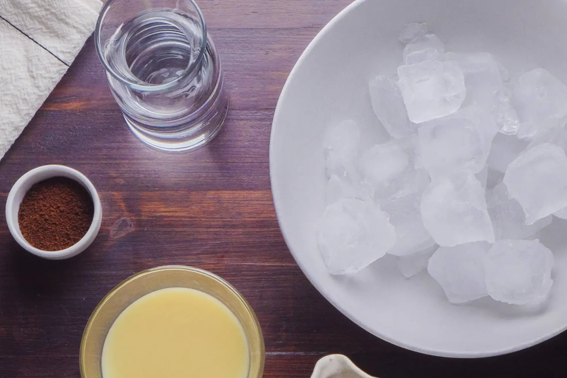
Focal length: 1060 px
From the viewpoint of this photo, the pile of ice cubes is 49.5 cm away.
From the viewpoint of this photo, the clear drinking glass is 55.5 cm away.
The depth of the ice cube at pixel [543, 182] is 48.9 cm.
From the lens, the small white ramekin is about 53.4 cm away.
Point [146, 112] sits 52.4 cm from the camera.
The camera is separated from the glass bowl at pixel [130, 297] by 52.6 cm.
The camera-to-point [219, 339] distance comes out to 52.4 cm.
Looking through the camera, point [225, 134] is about 54.6 cm away.
